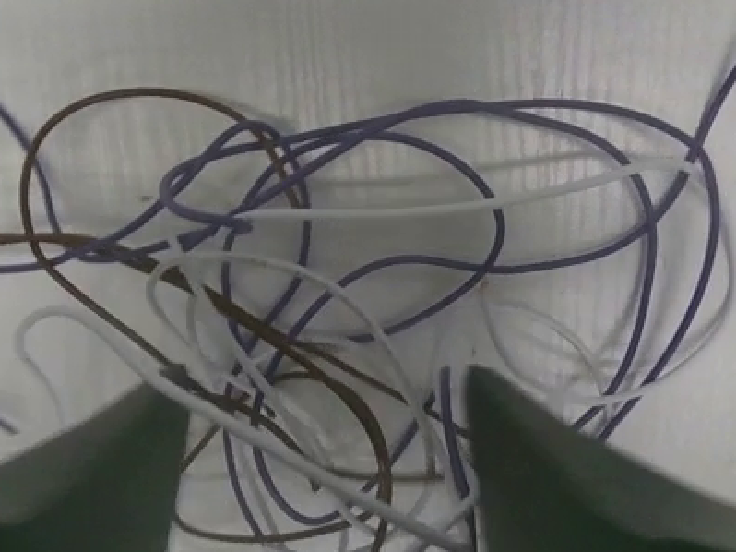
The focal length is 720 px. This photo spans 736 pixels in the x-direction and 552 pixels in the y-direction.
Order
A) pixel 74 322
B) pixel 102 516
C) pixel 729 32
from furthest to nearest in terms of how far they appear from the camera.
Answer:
1. pixel 74 322
2. pixel 729 32
3. pixel 102 516

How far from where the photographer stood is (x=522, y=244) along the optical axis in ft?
0.532

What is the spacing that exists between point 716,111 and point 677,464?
0.079m

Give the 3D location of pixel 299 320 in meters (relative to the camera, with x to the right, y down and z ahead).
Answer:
(-0.016, 0.010, 0.170)

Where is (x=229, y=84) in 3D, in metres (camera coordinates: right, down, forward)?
(-0.031, -0.043, 0.162)

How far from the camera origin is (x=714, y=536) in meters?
0.069

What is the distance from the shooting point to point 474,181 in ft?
0.527

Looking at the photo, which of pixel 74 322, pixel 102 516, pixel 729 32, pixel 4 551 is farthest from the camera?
pixel 74 322

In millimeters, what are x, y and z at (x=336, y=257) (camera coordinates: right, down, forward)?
(-7, -5, 166)

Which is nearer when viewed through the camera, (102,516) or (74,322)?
(102,516)

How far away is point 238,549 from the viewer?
0.603 ft

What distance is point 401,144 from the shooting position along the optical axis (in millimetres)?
161

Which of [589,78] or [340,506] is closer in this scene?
[589,78]

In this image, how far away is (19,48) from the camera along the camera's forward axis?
0.538 ft

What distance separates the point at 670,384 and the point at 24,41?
0.545 feet

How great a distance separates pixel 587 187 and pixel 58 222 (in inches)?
4.80

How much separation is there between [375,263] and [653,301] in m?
0.062

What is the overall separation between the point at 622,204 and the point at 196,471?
119 millimetres

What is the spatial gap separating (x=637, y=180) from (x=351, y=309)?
68 mm

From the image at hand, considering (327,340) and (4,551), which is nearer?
(4,551)

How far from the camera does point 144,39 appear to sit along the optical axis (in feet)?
0.530

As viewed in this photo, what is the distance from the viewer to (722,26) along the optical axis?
5.99 inches

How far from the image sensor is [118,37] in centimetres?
16.2
